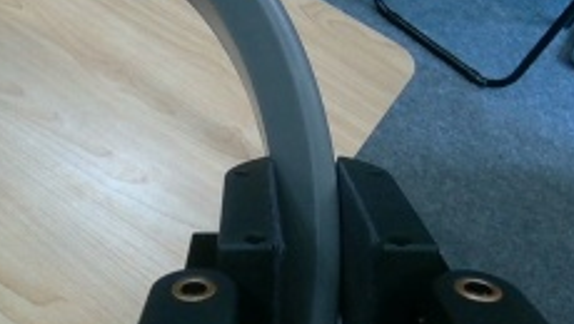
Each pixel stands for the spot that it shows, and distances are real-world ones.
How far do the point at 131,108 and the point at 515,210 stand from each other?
39.61 inches

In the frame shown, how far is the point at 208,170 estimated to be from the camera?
15.37 inches

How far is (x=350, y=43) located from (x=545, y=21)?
129.3cm

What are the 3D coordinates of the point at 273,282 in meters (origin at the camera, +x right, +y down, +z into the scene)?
(-0.002, 0.017, 0.076)

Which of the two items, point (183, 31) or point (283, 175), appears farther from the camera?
point (183, 31)

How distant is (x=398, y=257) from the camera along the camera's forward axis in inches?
3.02

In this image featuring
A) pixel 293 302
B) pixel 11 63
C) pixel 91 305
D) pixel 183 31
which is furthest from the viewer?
pixel 183 31

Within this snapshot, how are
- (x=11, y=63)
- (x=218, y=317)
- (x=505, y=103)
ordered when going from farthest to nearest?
1. (x=505, y=103)
2. (x=11, y=63)
3. (x=218, y=317)

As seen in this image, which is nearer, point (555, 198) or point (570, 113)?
point (555, 198)

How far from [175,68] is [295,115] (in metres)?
0.354

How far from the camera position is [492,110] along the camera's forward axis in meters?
1.340

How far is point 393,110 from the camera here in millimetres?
1276

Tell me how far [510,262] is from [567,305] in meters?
0.132

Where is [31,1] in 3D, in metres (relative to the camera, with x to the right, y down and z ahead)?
(-0.214, -0.135, 0.441)

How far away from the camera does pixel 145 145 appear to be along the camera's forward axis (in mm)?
391

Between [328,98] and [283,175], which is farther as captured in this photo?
[328,98]

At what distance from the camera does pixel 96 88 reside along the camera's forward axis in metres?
0.408

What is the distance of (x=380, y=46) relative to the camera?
49.6 cm

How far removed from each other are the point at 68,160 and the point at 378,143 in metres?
0.916

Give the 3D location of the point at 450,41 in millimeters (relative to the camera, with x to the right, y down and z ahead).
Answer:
(419, -311, 1443)

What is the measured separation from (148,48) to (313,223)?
37.9 cm

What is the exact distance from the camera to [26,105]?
387mm

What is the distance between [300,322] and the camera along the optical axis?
3.57 inches
